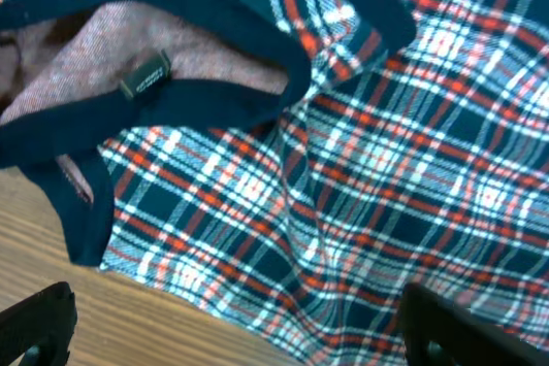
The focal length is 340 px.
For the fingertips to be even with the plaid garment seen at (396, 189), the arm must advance 0.12 meters.
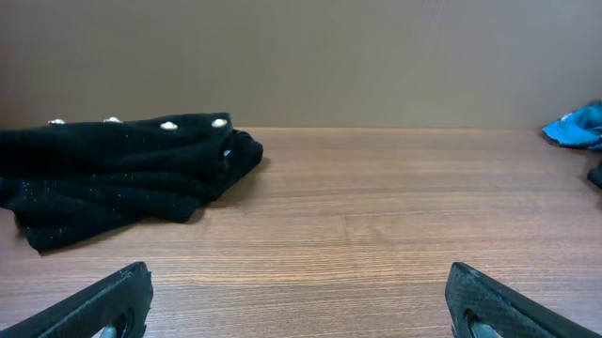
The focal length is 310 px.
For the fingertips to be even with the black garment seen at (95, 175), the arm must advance 0.23 meters.
